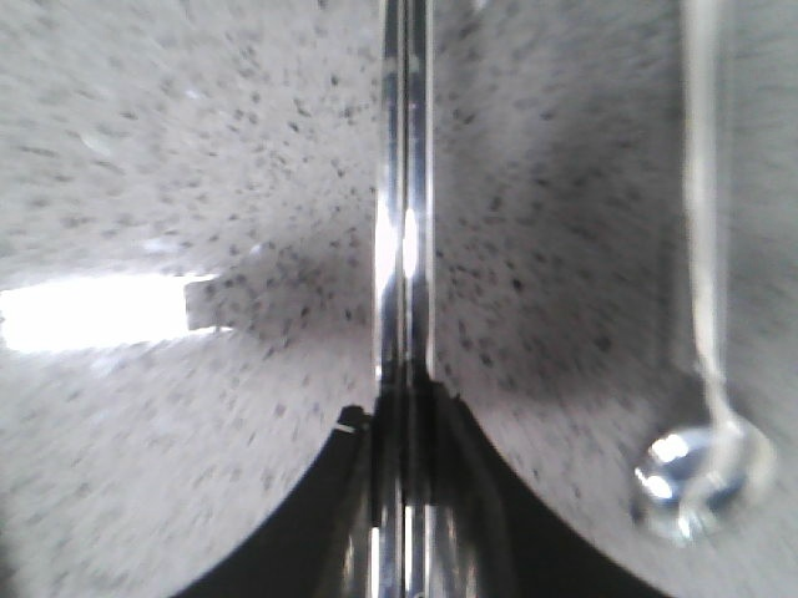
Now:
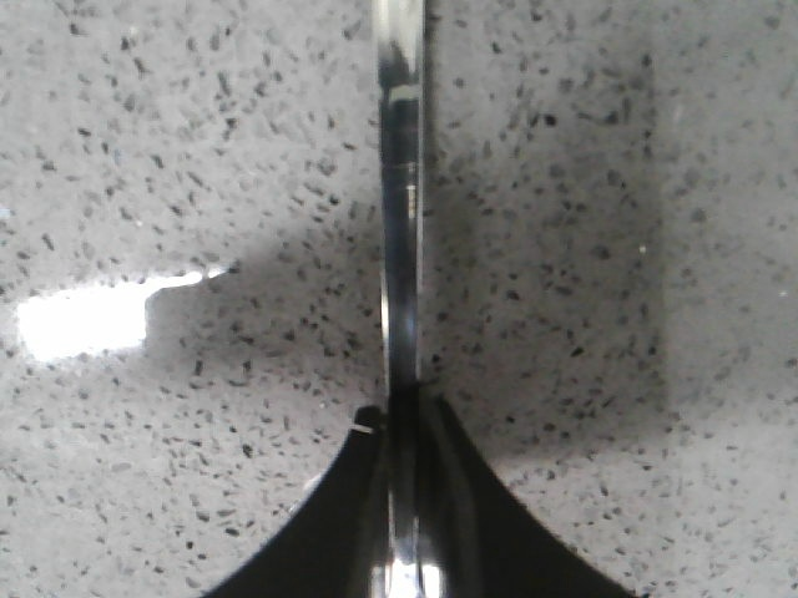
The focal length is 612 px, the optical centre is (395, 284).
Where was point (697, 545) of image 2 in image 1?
out of view
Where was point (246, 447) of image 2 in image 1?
[518, 281]
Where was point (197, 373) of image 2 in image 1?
[493, 207]
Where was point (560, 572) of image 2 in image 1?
on the gripper
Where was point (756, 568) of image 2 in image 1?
out of view
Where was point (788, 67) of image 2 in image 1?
out of view
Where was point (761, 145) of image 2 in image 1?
out of view
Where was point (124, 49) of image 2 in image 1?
out of view
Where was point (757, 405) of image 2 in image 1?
out of view
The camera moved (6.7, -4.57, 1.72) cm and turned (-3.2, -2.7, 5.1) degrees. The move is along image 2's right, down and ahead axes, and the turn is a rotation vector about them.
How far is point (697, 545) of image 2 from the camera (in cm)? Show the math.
Match in image 1: out of view, so can't triangulate
Depth by eye ≈ 13.8 cm
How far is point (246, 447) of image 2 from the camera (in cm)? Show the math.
Match in image 1: (518, 281)
Lens distortion: small
With the camera's turn undone = (518, 281) rotated by (3.2, 2.7, -5.1) degrees = (546, 234)
Parallax in x = 546 − 246 = 300 px
Pixels from centre = 546 − 395 = 151 px
Depth = (focal length × move right − pixels from centre × move ahead) ÷ parallax = (612 × 6.7 − 151 × 1.72) ÷ 300 = (4100.4 − 259.72) ÷ 300 = 3840.68 ÷ 300 = 12.8 cm
